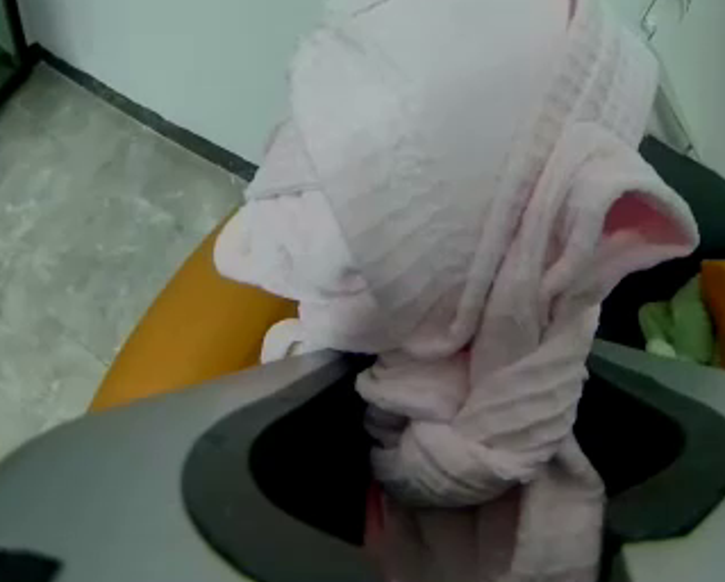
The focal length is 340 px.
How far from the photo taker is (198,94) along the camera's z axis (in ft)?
2.756

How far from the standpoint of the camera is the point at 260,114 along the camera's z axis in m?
0.806

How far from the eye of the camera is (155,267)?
91.1 cm

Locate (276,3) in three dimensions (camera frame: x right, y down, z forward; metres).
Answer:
(-0.211, -0.543, 0.538)

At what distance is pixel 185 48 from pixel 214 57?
0.106m

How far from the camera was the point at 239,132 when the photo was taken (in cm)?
88.8

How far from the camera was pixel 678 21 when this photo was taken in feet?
0.808

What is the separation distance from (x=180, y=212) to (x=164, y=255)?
13.9 cm

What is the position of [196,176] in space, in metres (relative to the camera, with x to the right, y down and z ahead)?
(-0.531, -0.325, 1.034)

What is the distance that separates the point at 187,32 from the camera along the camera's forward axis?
68.8 centimetres

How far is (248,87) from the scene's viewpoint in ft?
2.459

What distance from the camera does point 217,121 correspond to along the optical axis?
894 mm

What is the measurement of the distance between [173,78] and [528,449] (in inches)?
44.44

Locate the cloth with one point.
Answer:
(462, 178)
